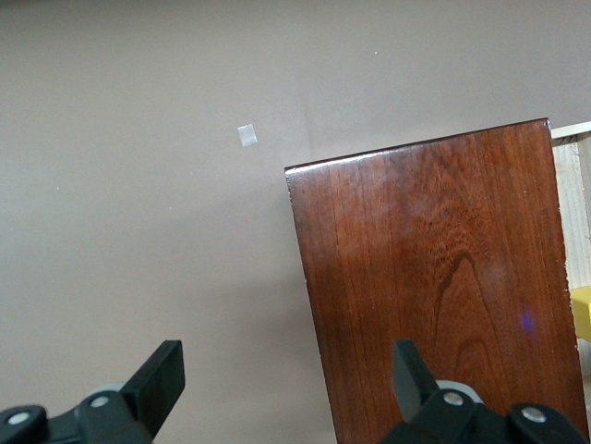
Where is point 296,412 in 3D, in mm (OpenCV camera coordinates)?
(-2, 304, 582)

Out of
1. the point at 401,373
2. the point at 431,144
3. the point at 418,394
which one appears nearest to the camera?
the point at 418,394

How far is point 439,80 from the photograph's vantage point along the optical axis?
535 mm

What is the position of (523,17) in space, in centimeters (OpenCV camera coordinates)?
(33.2, -30.9, 52.5)

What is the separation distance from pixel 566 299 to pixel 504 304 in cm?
6.1

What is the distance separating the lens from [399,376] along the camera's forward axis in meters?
0.138

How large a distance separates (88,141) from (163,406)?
0.539 metres

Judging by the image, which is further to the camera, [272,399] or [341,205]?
[272,399]

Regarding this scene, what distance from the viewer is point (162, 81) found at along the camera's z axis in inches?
21.33

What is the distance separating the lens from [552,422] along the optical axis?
0.302 feet

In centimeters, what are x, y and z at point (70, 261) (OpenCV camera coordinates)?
(-36.5, 5.7, 56.9)

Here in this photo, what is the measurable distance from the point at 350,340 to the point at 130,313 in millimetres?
389

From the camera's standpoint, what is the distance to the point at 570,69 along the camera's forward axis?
1.738 feet

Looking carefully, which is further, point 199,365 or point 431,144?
point 199,365

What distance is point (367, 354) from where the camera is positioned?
360 millimetres

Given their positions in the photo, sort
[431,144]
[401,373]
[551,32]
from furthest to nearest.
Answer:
1. [551,32]
2. [431,144]
3. [401,373]

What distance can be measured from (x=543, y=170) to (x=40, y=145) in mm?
678

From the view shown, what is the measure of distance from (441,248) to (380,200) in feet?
0.251

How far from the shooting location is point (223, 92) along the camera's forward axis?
541 mm

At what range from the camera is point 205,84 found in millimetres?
541

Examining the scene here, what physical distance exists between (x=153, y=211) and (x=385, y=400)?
42.2 cm

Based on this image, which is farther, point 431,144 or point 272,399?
point 272,399

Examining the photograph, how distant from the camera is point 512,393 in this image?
362mm
